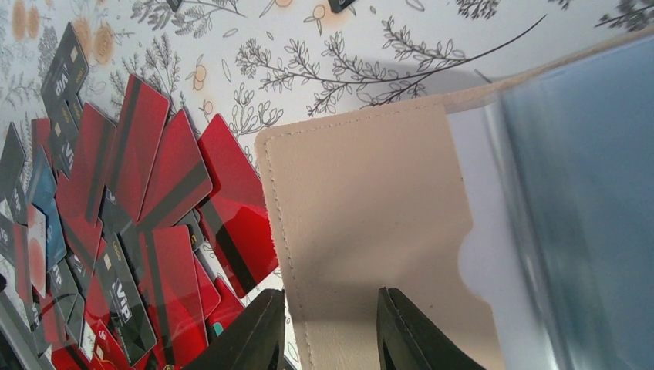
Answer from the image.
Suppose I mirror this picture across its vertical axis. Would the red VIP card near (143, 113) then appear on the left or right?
right
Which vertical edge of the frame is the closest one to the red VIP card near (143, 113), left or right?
left
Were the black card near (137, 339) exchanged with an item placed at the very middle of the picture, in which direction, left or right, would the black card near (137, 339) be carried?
right
